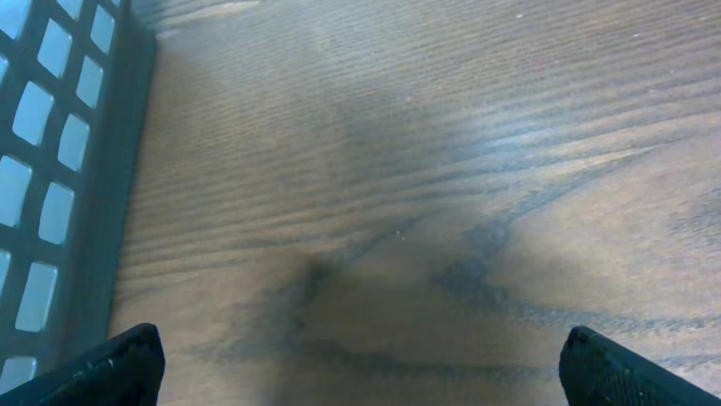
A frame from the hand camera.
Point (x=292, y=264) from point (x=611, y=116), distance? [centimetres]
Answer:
I'd say 16.8cm.
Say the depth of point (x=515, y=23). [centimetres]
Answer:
Roughly 22.3cm from the viewpoint.
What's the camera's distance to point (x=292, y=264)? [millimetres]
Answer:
Roughly 199mm.
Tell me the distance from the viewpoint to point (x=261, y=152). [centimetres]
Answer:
Roughly 22.8cm from the viewpoint.
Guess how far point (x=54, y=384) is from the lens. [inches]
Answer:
It's about 2.6in away.
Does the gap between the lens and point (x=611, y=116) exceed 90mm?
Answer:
yes
